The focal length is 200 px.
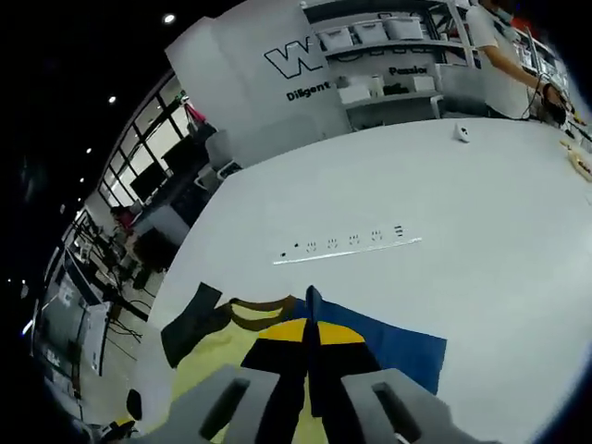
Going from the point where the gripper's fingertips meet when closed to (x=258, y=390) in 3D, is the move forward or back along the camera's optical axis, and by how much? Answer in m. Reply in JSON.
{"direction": "back", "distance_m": 0.082}

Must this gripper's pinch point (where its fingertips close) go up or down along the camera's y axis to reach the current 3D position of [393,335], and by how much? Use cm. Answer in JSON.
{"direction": "down", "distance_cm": 7.9}

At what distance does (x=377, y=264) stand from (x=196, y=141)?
253.1cm

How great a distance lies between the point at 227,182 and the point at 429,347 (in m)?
0.99

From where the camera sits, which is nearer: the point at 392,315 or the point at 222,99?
the point at 392,315

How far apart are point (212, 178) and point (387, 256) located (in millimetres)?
2214

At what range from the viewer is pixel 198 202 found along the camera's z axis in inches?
79.14

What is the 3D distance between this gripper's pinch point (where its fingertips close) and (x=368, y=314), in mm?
154

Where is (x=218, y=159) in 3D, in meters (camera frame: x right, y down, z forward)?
(-0.986, -0.798, 1.895)

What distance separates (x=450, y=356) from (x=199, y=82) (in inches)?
113.16

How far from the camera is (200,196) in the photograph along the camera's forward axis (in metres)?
2.03

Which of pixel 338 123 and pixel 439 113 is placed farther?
pixel 338 123

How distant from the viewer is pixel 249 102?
1.92 metres

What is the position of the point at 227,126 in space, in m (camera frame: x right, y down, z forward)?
(-1.014, -1.325, 2.041)

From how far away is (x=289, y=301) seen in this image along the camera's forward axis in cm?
30.8

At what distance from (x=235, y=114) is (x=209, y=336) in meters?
2.46

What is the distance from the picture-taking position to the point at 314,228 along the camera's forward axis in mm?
417

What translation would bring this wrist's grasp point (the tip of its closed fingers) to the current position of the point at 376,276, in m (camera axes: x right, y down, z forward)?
(0.096, 0.014, 0.157)

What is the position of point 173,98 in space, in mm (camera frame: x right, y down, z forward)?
(-2303, -2283, 2142)

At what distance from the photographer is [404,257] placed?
0.29m

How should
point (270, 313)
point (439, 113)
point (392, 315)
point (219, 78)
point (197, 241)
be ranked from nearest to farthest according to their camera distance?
point (392, 315) → point (270, 313) → point (197, 241) → point (439, 113) → point (219, 78)

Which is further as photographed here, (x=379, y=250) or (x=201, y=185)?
(x=201, y=185)

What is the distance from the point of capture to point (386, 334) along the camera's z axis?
8.43 inches

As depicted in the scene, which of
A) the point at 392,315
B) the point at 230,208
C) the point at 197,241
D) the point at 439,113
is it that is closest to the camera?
the point at 392,315

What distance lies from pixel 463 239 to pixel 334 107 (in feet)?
7.58

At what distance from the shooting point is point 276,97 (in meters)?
1.94

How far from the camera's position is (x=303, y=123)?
2175 mm
